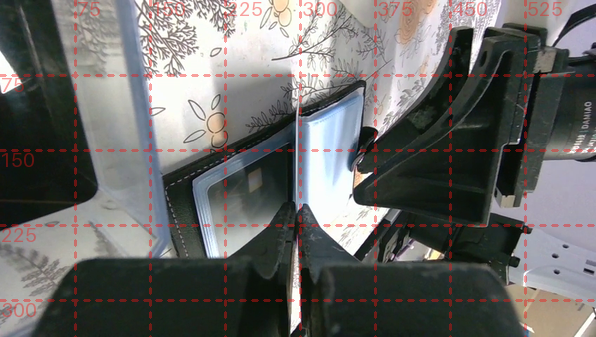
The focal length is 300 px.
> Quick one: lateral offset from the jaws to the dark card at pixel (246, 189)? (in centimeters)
Roughly 2.4 centimetres to the left for the dark card at pixel (246, 189).
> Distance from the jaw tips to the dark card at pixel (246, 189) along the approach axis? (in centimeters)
I'd say 0.7 centimetres.
